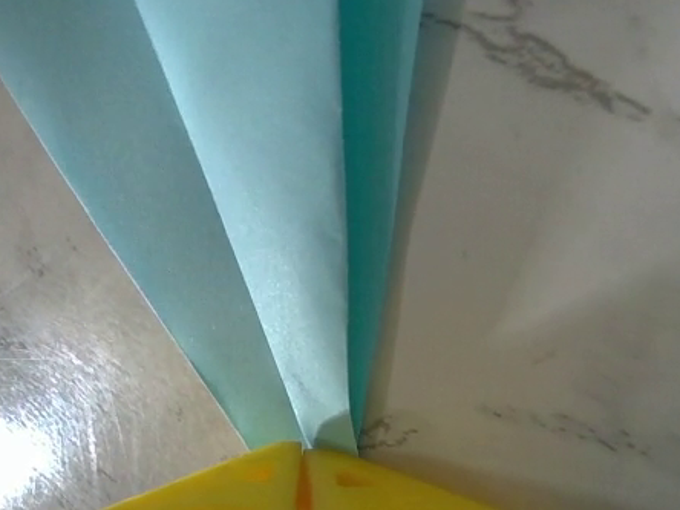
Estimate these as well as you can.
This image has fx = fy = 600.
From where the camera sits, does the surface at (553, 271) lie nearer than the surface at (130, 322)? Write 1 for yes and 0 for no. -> 1
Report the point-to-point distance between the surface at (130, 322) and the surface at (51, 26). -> approx. 5.3 centimeters
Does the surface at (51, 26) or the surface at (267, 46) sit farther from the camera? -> the surface at (51, 26)
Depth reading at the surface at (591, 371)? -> approx. 6.8 centimeters
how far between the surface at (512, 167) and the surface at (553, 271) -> approx. 1.2 centimeters
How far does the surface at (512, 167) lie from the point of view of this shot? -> approx. 6.6 centimeters
